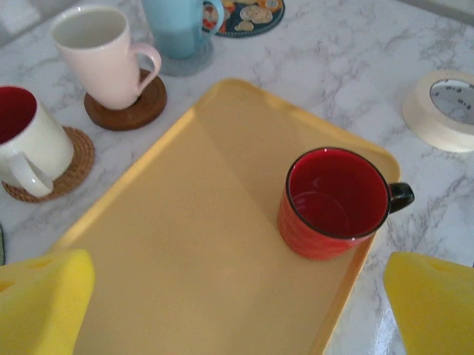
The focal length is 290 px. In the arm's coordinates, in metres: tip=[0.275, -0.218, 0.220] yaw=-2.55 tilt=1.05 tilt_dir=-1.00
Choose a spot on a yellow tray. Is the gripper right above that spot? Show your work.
Yellow tray: at (200, 276)
Going straight down, the gripper lands at: (232, 317)
Error right in the image: about -0.032 m
Error up in the image: about 0.036 m
Image right, in the arm's axes = (cos(yaw), sin(yaw)) = (cos(-2.55), sin(-2.55)) = (-0.830, -0.558)
Image up, in the arm's axes = (-sin(yaw), cos(yaw)) = (0.558, -0.830)
Move = error right * image right + error up * image up = -0.032 * (-0.830, -0.558) + 0.036 * (0.558, -0.830) = (0.047, -0.012) m
Target = tip + move = (0.275, -0.218) + (0.047, -0.012) = (0.322, -0.230) m
Length of the move = sqrt(0.047^2 + (-0.012)^2) = 0.049 m
Lined up (within 0.02 m)? 0.049 >= 0.02, so no
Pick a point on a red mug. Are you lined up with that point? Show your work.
Red mug: at (336, 201)
Going straight down, the gripper lands at: (232, 317)
Error right in the image: about 0.113 m
Error up in the image: about 0.117 m
Image right, in the arm's axes = (cos(yaw), sin(yaw)) = (cos(-2.55), sin(-2.55)) = (-0.830, -0.558)
Image up, in the arm's axes = (-sin(yaw), cos(yaw)) = (0.558, -0.830)
Move = error right * image right + error up * image up = 0.113 * (-0.830, -0.558) + 0.117 * (0.558, -0.830) = (-0.029, -0.160) m
Target = tip + move = (0.275, -0.218) + (-0.029, -0.160) = (0.246, -0.378) m
Length of the move = sqrt((-0.029)^2 + (-0.160)^2) = 0.163 m
Lined up (within 0.02 m)? 0.163 >= 0.02, so no
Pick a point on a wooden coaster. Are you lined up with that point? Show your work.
Wooden coaster: at (150, 103)
Going straight down, the gripper lands at: (232, 317)
Error right in the image: about -0.116 m
Error up in the image: about 0.258 m
Image right, in the arm's axes = (cos(yaw), sin(yaw)) = (cos(-2.55), sin(-2.55)) = (-0.830, -0.558)
Image up, in the arm's axes = (-sin(yaw), cos(yaw)) = (0.558, -0.830)
Move = error right * image right + error up * image up = -0.116 * (-0.830, -0.558) + 0.258 * (0.558, -0.830) = (0.240, -0.149) m
Target = tip + move = (0.275, -0.218) + (0.240, -0.149) = (0.515, -0.367) m
Length of the move = sqrt(0.240^2 + (-0.149)^2) = 0.282 m
Lined up (within 0.02 m)? 0.282 >= 0.02, so no
